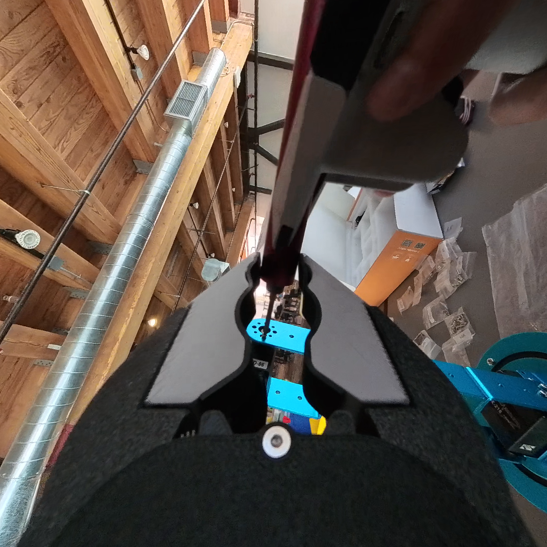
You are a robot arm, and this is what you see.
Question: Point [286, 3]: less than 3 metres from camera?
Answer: no

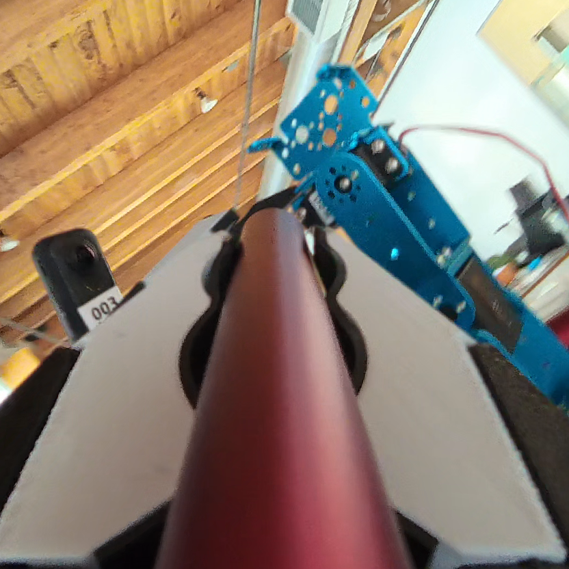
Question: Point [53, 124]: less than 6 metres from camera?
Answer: yes

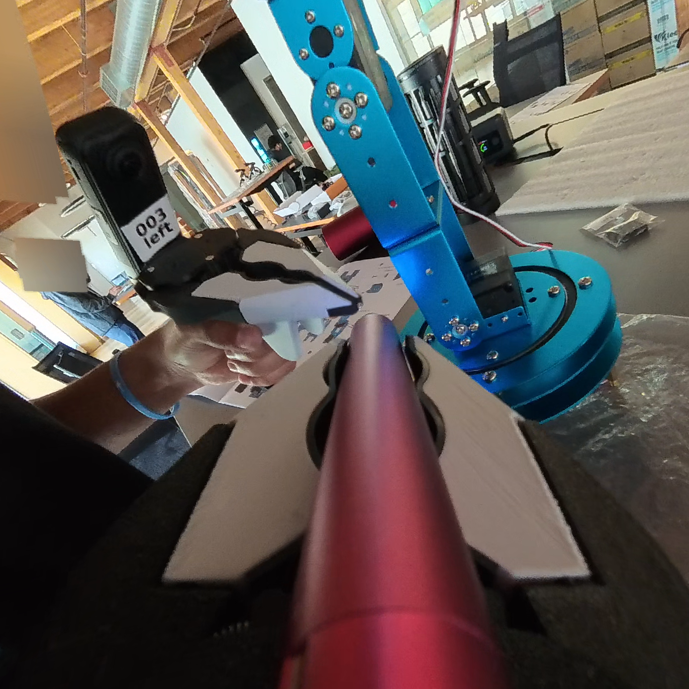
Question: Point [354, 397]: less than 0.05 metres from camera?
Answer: no

